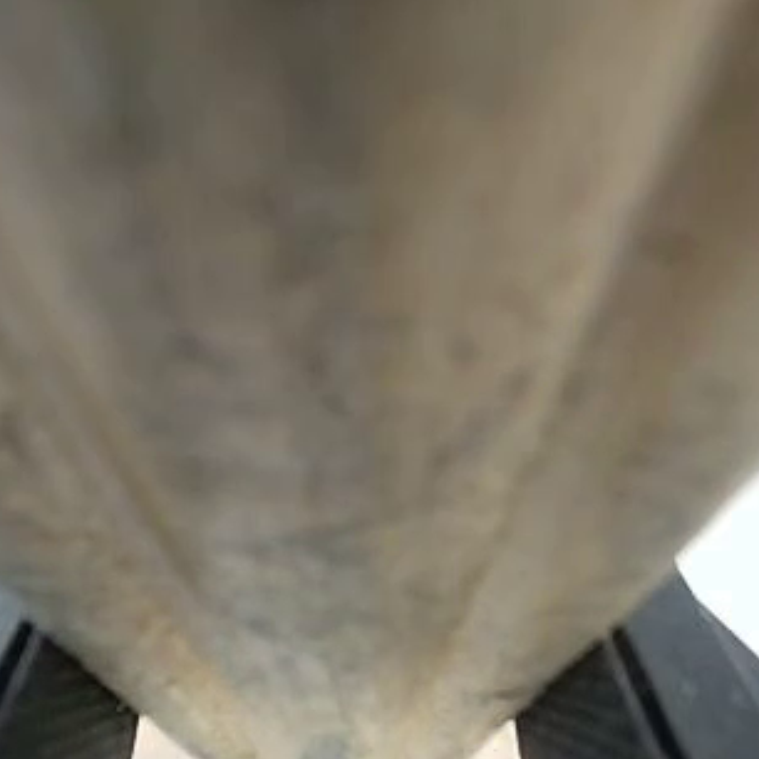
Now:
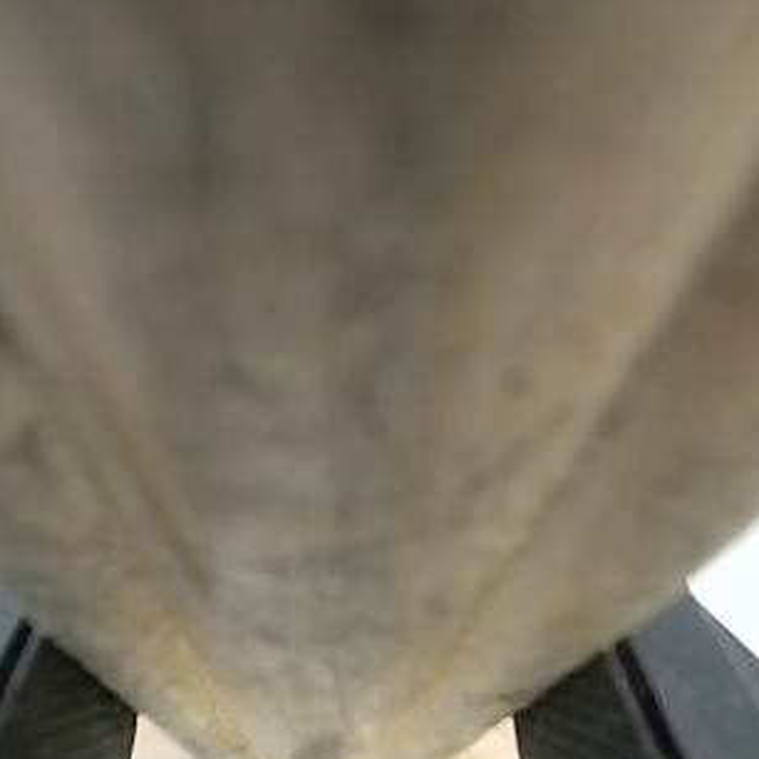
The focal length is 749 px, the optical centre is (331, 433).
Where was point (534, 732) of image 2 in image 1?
on the gripper
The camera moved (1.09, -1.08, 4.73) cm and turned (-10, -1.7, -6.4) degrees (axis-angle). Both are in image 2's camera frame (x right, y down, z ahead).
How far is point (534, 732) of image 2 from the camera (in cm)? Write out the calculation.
In image 1: it moves with the camera, so can't triangulate
Estimated depth ~ 7.5 cm
